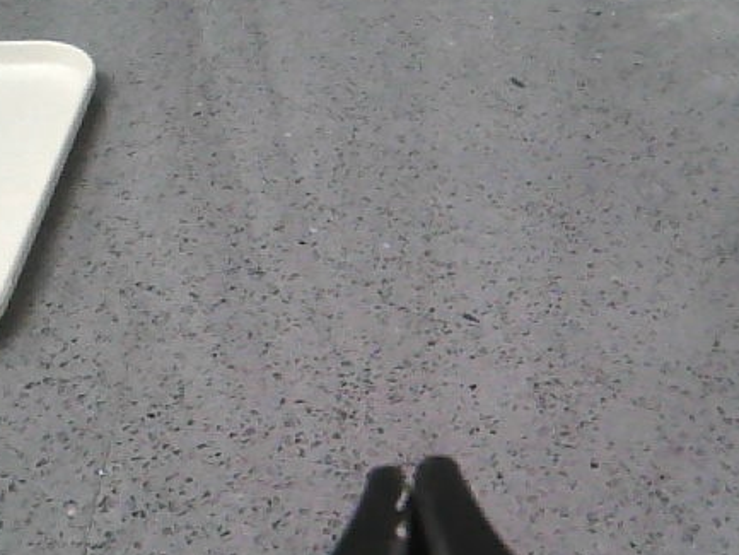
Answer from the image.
Operator: Need to know if the surface at (697, 248) is further from the camera than the surface at (38, 407).
[A] Yes [B] No
Robot: A
Operator: Need to know if the surface at (321, 197) is further from the camera than the surface at (318, 332).
[A] Yes [B] No
Robot: A
Operator: Need to know if the surface at (360, 461) is further from the camera than the surface at (128, 313).
[A] Yes [B] No
Robot: B
Operator: is the surface at (296, 292) further away than 500 mm from cam
[A] No [B] Yes
Robot: A
Operator: What's the length of the vector from the surface at (697, 248) to the surface at (360, 461)?
[A] 113 mm [B] 166 mm
Robot: B
